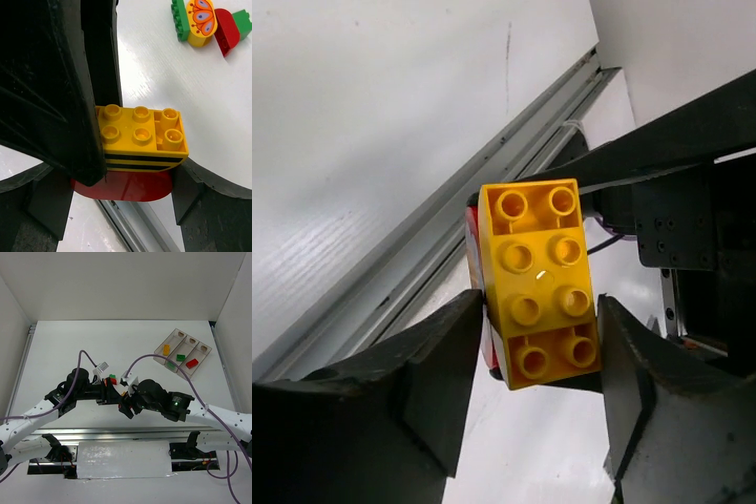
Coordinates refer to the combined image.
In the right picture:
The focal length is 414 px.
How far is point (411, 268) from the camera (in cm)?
35.8
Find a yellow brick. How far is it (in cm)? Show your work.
Location: (538, 283)
Endpoints: (519, 183), (544, 382)
Size in pixels = √((544 − 519)² + (382 − 183)²) = 201 px
Actual size ≈ 6.3 cm
Depth = focal length × actual size / size in pixels = 414 × 6.3 / 201 = 13.0 cm
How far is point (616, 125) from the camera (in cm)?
67.3
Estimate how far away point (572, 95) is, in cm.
59.9
